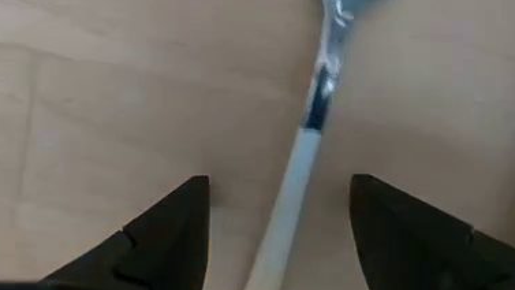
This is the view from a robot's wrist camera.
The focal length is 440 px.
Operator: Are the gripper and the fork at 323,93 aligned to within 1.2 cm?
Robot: No
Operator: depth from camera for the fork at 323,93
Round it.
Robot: ~11 cm
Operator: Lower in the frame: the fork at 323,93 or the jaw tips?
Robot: The jaw tips
